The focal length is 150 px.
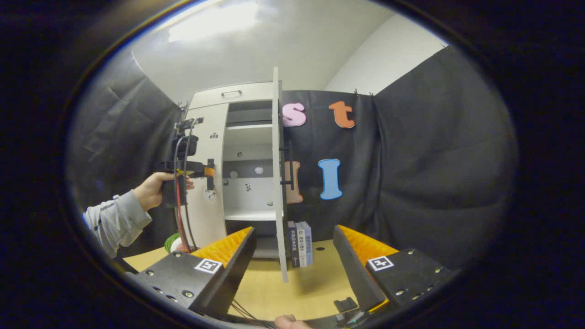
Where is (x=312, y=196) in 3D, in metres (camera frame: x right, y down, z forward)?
(0.131, 0.225, 0.990)

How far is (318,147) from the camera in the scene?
1.029 m

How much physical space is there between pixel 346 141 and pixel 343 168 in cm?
22.9

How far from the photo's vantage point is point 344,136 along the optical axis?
1.043m

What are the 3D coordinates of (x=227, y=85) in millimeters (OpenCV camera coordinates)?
(-385, -547, 670)

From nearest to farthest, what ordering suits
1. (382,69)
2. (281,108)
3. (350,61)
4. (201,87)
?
1. (281,108)
2. (382,69)
3. (350,61)
4. (201,87)

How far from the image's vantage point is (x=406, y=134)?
76.2 centimetres

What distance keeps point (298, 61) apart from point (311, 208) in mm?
2211

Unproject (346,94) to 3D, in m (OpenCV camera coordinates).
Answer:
(0.483, -0.756, 1.122)

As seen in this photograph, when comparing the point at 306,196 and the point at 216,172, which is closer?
the point at 216,172

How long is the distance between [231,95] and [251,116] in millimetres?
213

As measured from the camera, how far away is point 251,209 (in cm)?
82.6

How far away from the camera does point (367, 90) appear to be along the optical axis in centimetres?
119.9

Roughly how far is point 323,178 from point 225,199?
679 mm

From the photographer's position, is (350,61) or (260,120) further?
(350,61)

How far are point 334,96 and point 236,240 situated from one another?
4.372ft

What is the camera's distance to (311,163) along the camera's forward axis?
39.81 inches

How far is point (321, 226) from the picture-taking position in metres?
0.989

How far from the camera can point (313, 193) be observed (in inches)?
39.08

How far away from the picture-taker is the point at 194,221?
52.6 centimetres

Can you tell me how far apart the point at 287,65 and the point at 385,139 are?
187.1 cm

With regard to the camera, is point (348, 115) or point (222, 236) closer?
point (222, 236)

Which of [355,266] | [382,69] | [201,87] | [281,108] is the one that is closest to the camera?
[355,266]
